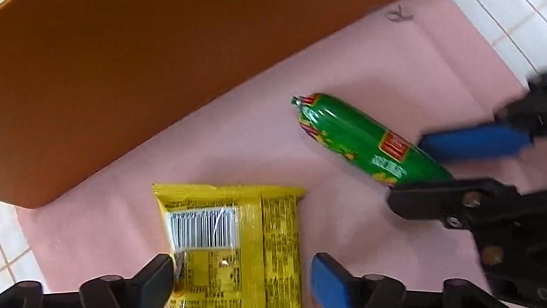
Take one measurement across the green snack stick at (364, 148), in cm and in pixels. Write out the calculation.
Real span ≈ 2.1 cm
Opposite edges: (354, 165), (380, 124)
Apparent span = √((380 − 354)² + (165 − 124)²) = 49 px
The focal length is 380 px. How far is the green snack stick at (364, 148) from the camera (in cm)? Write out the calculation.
Depth = focal length × real span ÷ apparent span = 380 × 2.1 ÷ 49 = 16.3 cm
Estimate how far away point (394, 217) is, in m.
0.167
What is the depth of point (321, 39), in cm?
18.6
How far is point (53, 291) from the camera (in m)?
0.170
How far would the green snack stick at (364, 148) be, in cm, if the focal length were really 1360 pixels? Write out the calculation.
Depth = focal length × real span ÷ apparent span = 1360 × 2.1 ÷ 49 = 58.3 cm
